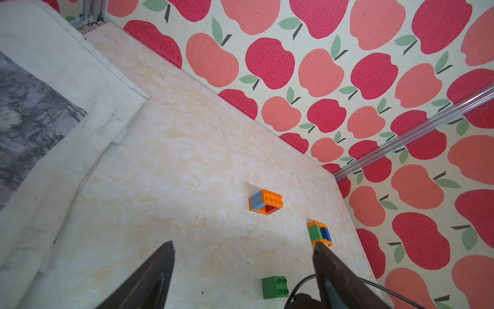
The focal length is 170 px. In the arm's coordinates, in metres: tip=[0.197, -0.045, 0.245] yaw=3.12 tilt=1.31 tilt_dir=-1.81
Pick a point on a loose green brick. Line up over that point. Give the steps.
Loose green brick: pixel (275, 287)
Going straight down, the gripper lands at: (134, 296)
Gap right in the image ≈ 0.236 m
Gap up in the image ≈ 0.023 m
Image right, in the arm's axes = (cos(yaw), sin(yaw)) = (cos(3.12), sin(3.12)) = (-1.000, 0.022)
Image up, in the arm's axes = (-sin(yaw), cos(yaw)) = (-0.022, -1.000)
Move = gap right × image right + gap up × image up = 0.236 × (-1.000, 0.022) + 0.023 × (-0.022, -1.000) = (-0.237, -0.018) m
New position = tip + move = (0.197, -0.045) + (-0.237, -0.018) = (-0.040, -0.063) m
Distance to move = √((-0.237)² + (-0.018)²) = 0.238 m
Lined up already (within 0.02 m)? 0.238 ≥ 0.02, so no
